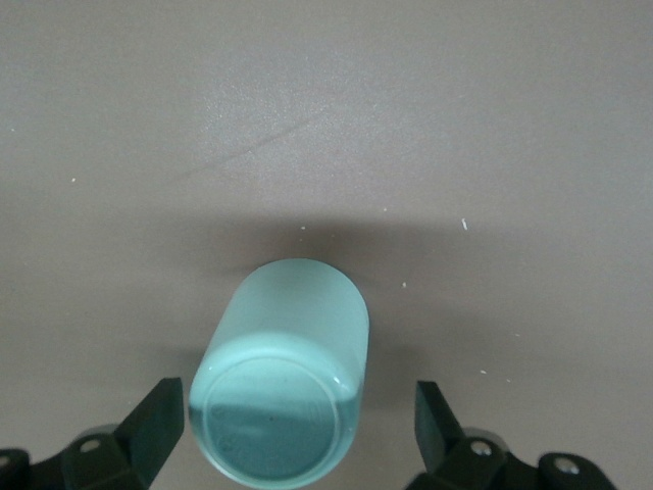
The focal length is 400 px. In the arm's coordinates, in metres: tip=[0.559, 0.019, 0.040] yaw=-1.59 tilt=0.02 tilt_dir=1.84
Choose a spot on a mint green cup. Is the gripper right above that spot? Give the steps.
Mint green cup: at (282, 382)
Spot straight below the gripper: (303, 390)
Error right in the image ≈ -0.003 m
Error up in the image ≈ 0.022 m
Image right, in the arm's axes = (cos(yaw), sin(yaw)) = (cos(-1.59), sin(-1.59)) = (-0.019, -1.000)
Image up, in the arm's axes = (-sin(yaw), cos(yaw)) = (1.000, -0.019)
Move = error right · image right + error up · image up = -0.003 · (-0.019, -1.000) + 0.022 · (1.000, -0.019) = (0.022, 0.003) m
New position = tip + move = (0.559, 0.019) + (0.022, 0.003) = (0.581, 0.022) m
Length of the move = √(0.022² + 0.003²) = 0.022 m
Lined up (within 0.02 m)? 0.022 ≥ 0.02, so no
